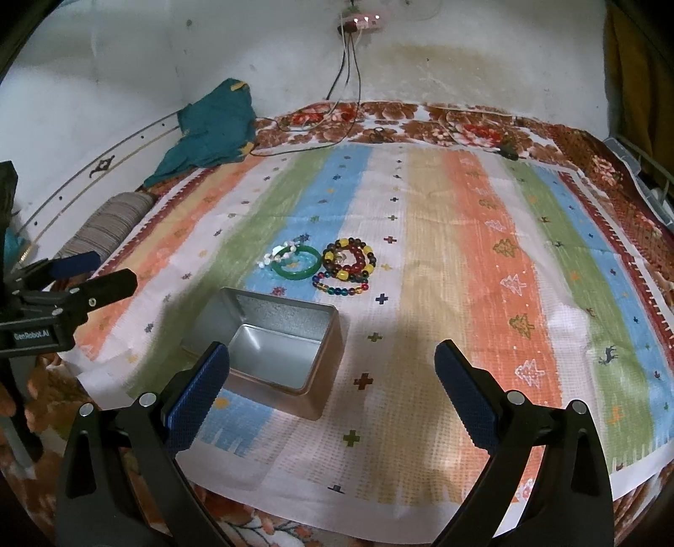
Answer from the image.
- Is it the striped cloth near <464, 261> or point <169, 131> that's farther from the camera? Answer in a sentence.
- Seen from the camera, of the striped cloth near <464, 261> and point <169, 131> the further one is point <169, 131>.
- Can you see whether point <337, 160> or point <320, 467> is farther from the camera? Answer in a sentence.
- Comparing how far point <337, 160> and point <320, 467> are from the camera, the farther is point <337, 160>.
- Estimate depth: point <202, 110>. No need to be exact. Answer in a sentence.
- Measured from the camera, point <202, 110> is 0.94 m away.
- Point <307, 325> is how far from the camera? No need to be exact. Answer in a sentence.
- Judging by eye, point <307, 325> is 0.27 m from the camera.
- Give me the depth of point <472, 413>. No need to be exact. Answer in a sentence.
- Measured from the camera, point <472, 413> is 0.07 m away.
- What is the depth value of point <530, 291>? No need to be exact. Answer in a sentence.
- Point <530, 291> is at a depth of 0.29 m.
